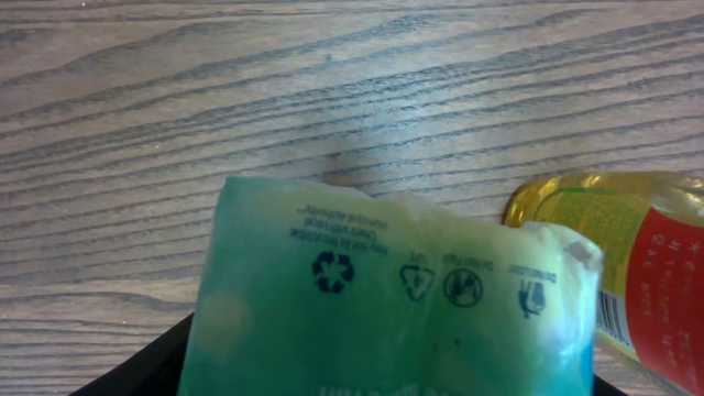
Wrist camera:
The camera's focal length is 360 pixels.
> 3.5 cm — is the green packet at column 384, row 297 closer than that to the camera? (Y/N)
N.
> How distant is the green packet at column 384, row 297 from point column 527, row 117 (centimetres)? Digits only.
14.9
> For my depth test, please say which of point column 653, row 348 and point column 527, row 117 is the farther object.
point column 527, row 117
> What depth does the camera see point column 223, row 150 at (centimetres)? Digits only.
16.8
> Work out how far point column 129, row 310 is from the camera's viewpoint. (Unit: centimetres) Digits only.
17.2
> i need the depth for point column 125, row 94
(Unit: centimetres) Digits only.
16.5
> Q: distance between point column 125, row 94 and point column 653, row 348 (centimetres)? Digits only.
21.5
